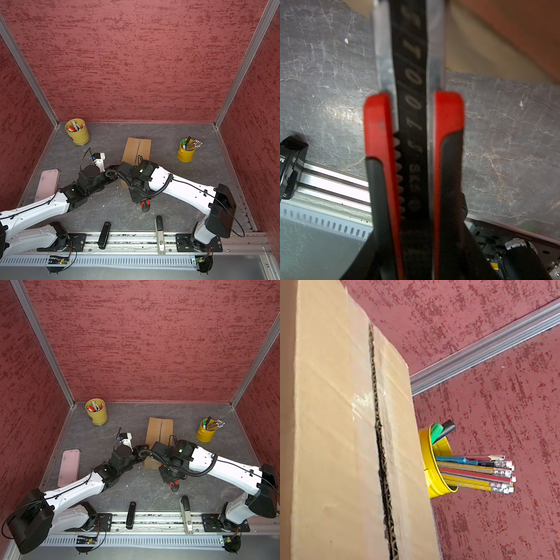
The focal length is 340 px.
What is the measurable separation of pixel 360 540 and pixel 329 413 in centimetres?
5.0

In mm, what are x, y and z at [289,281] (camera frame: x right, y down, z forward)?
(-61, -60, 157)

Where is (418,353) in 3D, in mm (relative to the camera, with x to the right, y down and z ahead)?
(-12, -136, 823)

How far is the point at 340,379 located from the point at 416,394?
2.447 ft

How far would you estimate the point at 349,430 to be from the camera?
0.149 metres

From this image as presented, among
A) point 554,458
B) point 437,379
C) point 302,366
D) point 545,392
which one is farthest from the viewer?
point 437,379

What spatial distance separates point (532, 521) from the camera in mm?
710

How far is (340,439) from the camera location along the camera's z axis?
0.140m

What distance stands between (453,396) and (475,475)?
0.407 meters

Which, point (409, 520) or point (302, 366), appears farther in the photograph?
point (409, 520)

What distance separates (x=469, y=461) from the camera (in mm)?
483

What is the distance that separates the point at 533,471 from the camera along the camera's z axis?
742 millimetres

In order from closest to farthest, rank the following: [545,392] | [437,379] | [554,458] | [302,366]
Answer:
[302,366] → [554,458] → [545,392] → [437,379]

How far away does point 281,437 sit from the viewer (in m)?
0.116

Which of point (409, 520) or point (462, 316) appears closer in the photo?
point (409, 520)

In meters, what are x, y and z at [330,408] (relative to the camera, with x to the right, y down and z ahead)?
(-0.038, -0.005, 0.142)

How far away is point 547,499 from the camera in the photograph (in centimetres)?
71.5

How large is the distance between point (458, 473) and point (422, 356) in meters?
0.416

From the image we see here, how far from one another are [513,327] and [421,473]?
0.671m

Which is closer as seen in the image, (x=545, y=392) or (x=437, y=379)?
(x=545, y=392)

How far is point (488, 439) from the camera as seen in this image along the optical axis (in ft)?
2.616

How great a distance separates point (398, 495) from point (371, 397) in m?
0.050

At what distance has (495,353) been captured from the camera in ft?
2.785
